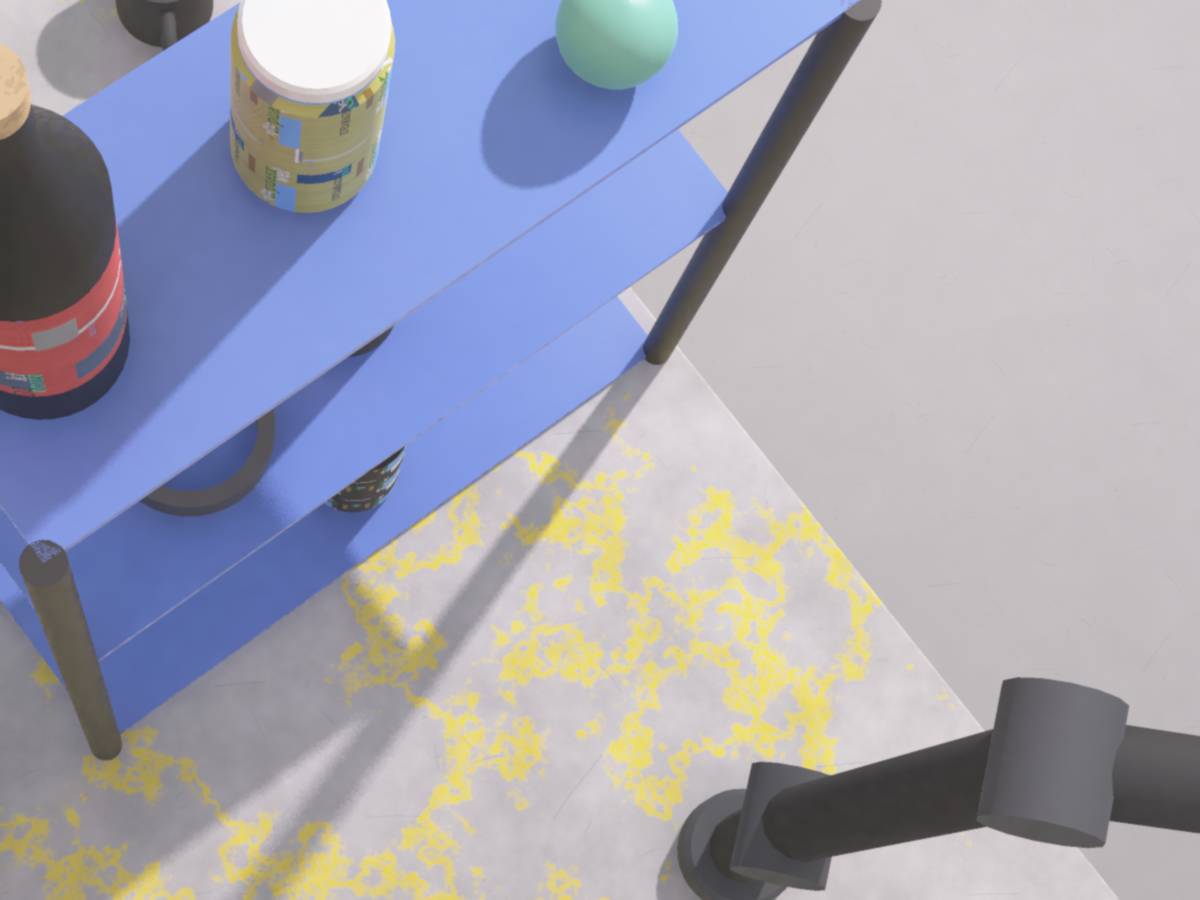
the jar at pixel (x=308, y=97) z-depth - 1.04 m.
distance camera to the ball at pixel (x=616, y=39) - 1.16 m.
viewer distance to the mug at pixel (x=163, y=19) - 1.76 m.
the point at (x=222, y=594) z-depth - 1.73 m.
closer: the point at (x=87, y=90) or the point at (x=883, y=383) - The point at (x=87, y=90).
the point at (x=282, y=575) camera range - 1.74 m.
